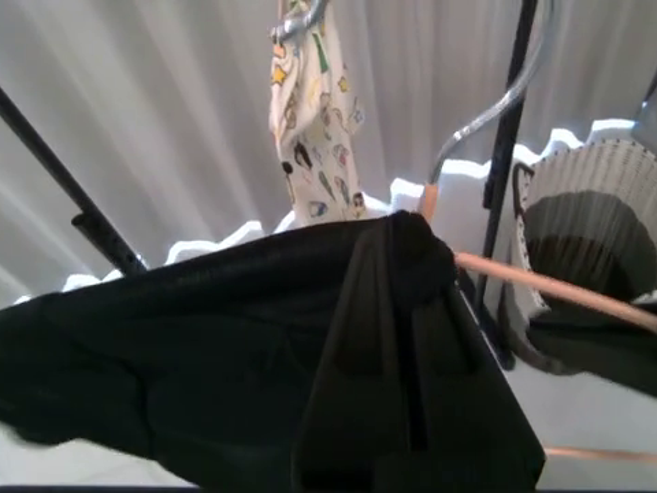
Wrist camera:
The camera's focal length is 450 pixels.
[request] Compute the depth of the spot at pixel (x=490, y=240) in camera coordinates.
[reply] Depth: 99.1 cm.
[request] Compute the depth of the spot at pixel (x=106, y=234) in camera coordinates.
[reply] Depth: 69.1 cm.
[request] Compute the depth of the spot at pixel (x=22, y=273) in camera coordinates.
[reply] Depth: 154.0 cm.
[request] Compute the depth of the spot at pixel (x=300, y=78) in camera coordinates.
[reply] Depth: 55.2 cm.
